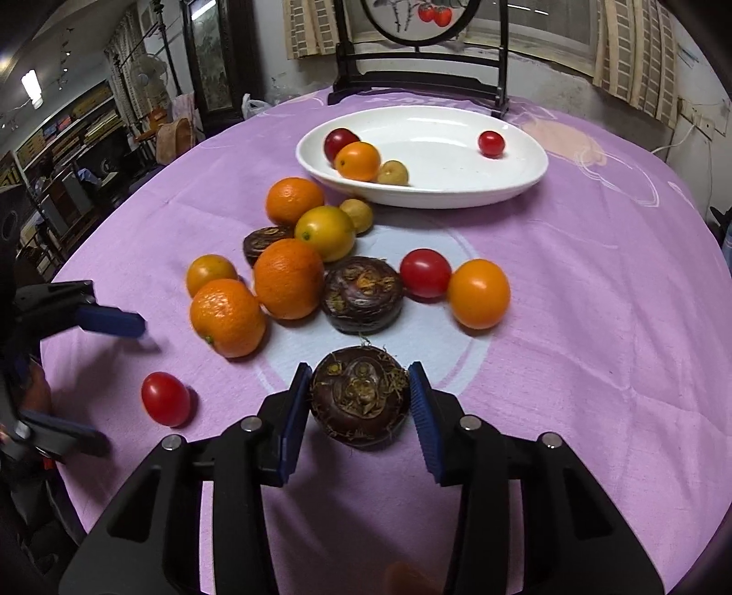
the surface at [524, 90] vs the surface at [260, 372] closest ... The surface at [260, 372].
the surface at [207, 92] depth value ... 1223 mm.
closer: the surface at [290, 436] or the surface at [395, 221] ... The surface at [290, 436].
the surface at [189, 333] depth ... 163 mm.
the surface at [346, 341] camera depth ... 150 mm.
